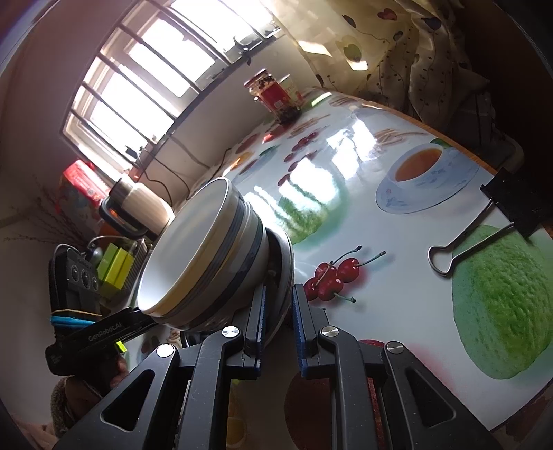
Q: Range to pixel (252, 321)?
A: 8.5 cm.
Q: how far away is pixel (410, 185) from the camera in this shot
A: 13.9 cm.
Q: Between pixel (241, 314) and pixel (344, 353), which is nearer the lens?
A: Pixel (344, 353).
